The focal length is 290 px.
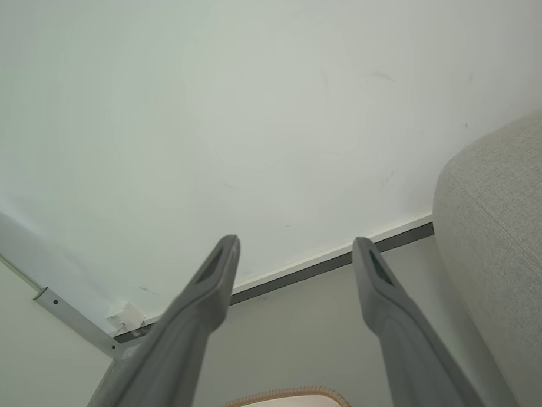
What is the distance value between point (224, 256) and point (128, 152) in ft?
2.441

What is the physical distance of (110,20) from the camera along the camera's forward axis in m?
0.613

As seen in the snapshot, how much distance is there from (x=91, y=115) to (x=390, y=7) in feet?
2.228

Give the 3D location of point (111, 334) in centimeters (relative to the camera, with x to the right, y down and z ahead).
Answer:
(-56.6, 46.4, 103.3)

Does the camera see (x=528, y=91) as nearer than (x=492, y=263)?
No

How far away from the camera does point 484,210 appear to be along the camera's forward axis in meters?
0.305

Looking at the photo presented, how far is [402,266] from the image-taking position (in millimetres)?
713

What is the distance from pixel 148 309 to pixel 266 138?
2.481 feet

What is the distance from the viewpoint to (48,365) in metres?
0.765

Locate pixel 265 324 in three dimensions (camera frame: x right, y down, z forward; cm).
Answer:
(-1.5, 34.7, 81.0)

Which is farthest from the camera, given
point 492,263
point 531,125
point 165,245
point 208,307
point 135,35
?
point 165,245

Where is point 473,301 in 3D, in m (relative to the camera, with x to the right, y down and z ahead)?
(0.262, 0.125, 0.338)

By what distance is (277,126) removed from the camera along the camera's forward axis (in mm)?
668

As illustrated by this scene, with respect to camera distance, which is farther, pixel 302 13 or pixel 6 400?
pixel 6 400

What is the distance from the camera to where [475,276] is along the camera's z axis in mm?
306

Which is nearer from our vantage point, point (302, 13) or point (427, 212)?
point (302, 13)

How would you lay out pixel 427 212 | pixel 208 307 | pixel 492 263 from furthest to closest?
pixel 427 212, pixel 492 263, pixel 208 307

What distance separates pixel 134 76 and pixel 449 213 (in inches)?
26.36

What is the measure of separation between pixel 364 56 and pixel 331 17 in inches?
3.71

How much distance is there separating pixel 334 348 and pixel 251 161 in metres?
0.481

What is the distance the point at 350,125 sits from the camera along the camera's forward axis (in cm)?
64.3

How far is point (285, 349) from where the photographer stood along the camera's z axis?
0.701 metres

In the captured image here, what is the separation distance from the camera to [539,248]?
0.746 feet
